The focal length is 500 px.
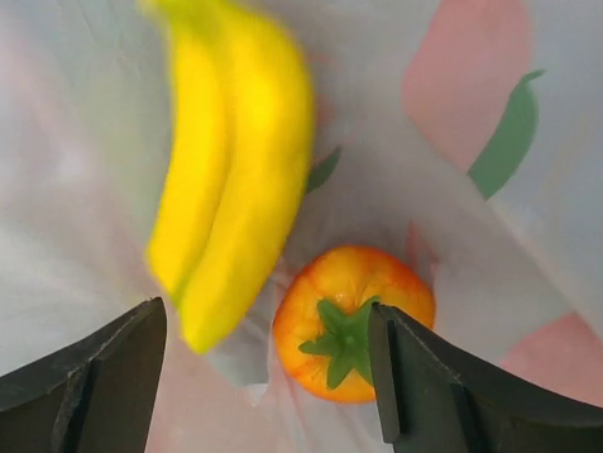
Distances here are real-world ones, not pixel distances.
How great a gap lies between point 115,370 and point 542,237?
0.235m

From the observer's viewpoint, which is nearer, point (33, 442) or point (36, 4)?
point (33, 442)

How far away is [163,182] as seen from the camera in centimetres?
28.1

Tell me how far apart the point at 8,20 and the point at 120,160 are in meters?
0.099

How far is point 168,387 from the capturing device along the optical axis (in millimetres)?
305

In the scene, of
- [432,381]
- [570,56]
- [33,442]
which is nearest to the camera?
[33,442]

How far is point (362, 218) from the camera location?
273 millimetres

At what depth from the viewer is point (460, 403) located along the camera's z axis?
0.266 feet

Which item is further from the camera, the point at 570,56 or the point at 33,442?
the point at 570,56

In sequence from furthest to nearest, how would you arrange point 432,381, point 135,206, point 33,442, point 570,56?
point 135,206 > point 570,56 > point 432,381 > point 33,442

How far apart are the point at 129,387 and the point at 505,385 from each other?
0.261 ft

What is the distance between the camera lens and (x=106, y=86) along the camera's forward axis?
0.904ft

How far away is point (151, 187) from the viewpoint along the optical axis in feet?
0.929

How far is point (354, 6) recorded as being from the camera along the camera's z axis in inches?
10.04

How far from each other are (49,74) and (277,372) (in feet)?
0.714

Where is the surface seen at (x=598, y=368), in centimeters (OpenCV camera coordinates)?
(16.2, 7.8, 27.1)

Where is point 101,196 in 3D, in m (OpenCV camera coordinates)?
(-0.118, -0.018, 0.287)

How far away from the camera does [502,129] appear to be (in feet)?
0.847

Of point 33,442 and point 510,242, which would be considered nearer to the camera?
point 33,442

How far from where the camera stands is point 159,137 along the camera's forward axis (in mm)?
277

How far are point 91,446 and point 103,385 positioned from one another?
0.44 inches

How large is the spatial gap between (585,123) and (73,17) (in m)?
0.274

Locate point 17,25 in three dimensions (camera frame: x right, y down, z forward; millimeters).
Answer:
(-160, -113, 275)
